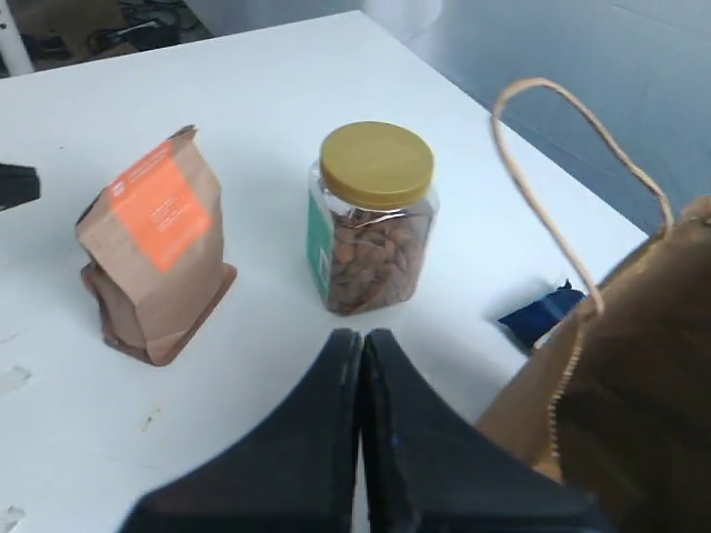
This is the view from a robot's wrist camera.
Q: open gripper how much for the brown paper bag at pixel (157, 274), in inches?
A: 4.7
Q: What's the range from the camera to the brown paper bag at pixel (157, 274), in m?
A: 0.421
